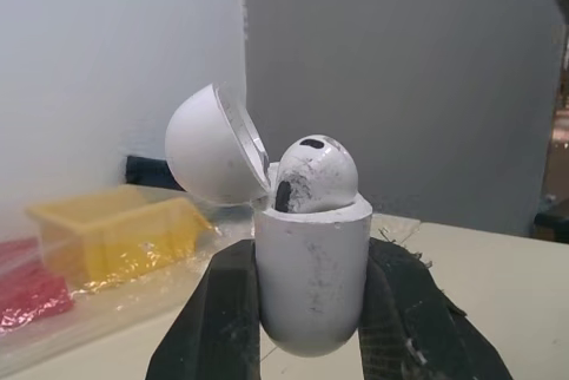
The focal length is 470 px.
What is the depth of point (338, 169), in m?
0.077
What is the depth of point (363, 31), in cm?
83.2
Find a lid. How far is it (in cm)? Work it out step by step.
Location: (217, 159)
Opposite edges: (190, 98), (238, 203)
Apparent size = √((238 − 190)² + (203 − 98)²) = 115 px
Physical size ≈ 1.9 cm
Depth = focal length × physical size / apparent size = 470 × 1.9 / 115 = 7.8 cm
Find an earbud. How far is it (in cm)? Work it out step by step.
Location: (317, 177)
Opposite edges: (277, 174), (357, 174)
Apparent size = 357 − 277 = 80 px
Physical size ≈ 1.4 cm
Depth = focal length × physical size / apparent size = 470 × 1.4 / 80 = 8.2 cm
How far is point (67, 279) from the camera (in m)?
0.444
